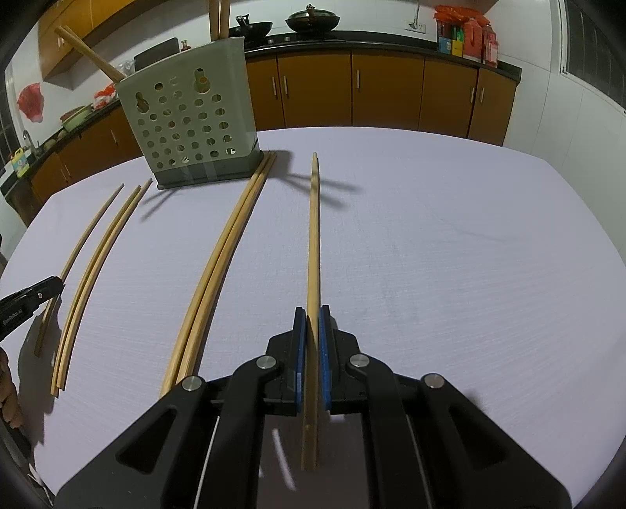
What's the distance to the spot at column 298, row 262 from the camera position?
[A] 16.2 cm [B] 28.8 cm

A

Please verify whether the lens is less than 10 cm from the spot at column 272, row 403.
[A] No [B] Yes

B

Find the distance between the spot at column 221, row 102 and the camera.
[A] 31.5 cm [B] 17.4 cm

B

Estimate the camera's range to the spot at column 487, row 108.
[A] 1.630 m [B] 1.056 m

B

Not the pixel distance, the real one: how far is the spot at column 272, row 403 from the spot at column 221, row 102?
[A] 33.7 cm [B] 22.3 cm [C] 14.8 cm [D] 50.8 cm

B

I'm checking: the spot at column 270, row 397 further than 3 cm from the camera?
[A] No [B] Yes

B

